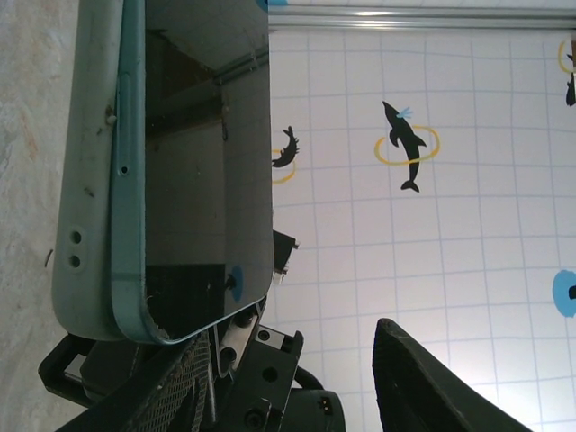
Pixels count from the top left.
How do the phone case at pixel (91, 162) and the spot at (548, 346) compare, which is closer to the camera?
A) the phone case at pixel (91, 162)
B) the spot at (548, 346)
A)
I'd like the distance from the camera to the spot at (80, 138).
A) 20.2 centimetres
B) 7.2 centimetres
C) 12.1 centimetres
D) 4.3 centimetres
B)
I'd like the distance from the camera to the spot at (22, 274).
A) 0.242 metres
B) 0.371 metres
B)
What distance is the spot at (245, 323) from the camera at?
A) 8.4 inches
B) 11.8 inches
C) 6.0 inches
C)
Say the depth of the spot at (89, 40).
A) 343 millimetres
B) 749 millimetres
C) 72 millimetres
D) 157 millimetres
C)
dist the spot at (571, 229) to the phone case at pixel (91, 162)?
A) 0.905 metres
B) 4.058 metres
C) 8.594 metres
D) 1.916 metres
A)
